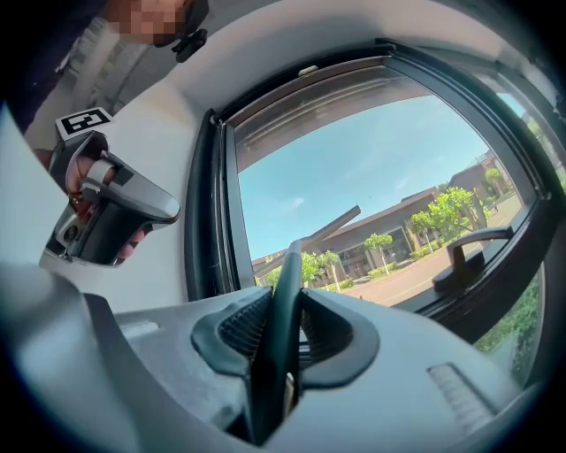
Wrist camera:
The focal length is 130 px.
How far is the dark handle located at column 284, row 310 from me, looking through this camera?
3.4 inches
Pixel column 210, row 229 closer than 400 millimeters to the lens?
yes
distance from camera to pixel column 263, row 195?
16.2 inches
